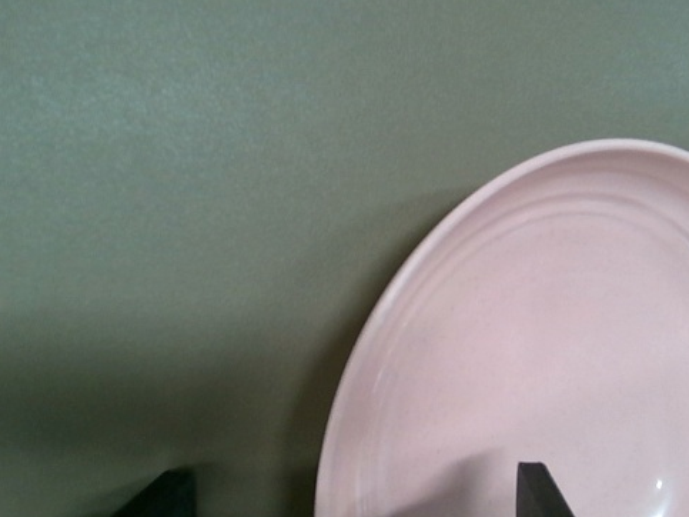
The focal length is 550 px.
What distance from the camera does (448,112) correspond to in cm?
16.6

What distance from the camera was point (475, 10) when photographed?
0.553 feet

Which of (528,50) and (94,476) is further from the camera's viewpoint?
(528,50)

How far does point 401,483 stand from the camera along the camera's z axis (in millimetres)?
157

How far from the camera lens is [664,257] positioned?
0.184m

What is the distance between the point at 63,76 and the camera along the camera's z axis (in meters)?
0.134

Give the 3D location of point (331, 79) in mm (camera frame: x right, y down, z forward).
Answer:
(-3, -50, 154)

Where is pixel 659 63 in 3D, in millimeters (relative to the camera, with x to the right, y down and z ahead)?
(116, -72, 194)

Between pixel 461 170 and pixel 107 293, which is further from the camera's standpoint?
pixel 461 170

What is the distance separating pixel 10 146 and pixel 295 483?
0.356 feet

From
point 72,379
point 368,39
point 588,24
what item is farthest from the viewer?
point 588,24

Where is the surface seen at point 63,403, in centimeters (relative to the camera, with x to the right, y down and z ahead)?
(-6.6, 3.4, 13.4)

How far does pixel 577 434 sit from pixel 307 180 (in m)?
0.121

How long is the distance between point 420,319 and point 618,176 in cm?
7.9

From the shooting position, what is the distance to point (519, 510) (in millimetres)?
139

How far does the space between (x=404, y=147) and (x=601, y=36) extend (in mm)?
87

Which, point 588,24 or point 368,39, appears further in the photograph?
point 588,24

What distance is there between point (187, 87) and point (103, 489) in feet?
0.329

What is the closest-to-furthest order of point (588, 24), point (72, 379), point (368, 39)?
point (72, 379) < point (368, 39) < point (588, 24)

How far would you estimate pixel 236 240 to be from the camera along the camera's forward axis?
0.146 m

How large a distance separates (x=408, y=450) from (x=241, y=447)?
0.047 meters

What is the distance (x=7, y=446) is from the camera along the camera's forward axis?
130 millimetres

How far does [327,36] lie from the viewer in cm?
15.4
